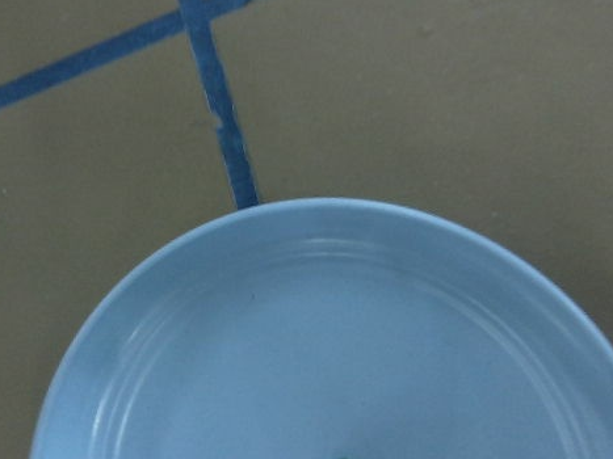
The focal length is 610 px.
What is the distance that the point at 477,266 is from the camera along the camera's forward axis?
0.185 m

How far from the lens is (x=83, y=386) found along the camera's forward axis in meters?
0.204

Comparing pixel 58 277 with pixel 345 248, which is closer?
pixel 345 248

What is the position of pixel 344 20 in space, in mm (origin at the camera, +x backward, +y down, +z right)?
(-211, -73, 13)

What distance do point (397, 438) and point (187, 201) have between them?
4.23 inches

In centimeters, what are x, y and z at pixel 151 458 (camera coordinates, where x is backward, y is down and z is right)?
(-21.0, 8.0, -5.4)

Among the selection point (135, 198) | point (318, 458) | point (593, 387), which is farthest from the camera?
point (135, 198)

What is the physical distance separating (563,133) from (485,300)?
0.193 feet

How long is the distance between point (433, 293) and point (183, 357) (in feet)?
0.290

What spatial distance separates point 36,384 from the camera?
0.732ft

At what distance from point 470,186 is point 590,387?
69 millimetres

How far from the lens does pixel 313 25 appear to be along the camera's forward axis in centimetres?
21.3

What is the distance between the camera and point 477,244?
0.183 metres

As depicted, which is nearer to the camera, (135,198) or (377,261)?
(377,261)

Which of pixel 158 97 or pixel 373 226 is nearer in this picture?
pixel 373 226

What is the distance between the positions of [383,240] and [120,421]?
0.111 m

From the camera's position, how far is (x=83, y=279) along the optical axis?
0.222 metres

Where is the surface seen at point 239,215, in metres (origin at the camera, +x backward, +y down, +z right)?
(-0.196, -0.004, -0.022)

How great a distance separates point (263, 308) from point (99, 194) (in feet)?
0.250

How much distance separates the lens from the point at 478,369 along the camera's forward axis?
0.191 m

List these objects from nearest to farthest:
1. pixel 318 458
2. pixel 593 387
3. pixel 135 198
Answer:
pixel 593 387
pixel 318 458
pixel 135 198

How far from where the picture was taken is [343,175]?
20.7 centimetres

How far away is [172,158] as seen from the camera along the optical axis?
8.62 inches
